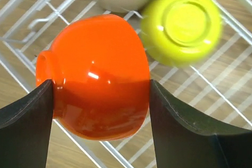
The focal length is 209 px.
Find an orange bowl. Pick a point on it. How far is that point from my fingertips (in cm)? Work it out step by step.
Where the fingertips would meet: at (103, 85), depth ≈ 14.9 cm
Orange bowl: at (95, 62), depth ≈ 13.1 cm
Forward = object depth - fingertip depth = 13.1 - 14.9 = -1.8 cm
Right of the fingertips ≈ -0.4 cm
Down from the fingertips ≈ -1.7 cm
Straight-line distance = √(forward² + right² + down²) = √((-1.8)² + (-0.4)² + (-1.7)²) = 2.5 cm
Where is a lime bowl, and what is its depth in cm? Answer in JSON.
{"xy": [182, 28], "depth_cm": 25.8}
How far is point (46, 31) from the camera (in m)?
0.367
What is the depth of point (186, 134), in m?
0.069
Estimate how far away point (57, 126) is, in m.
0.365
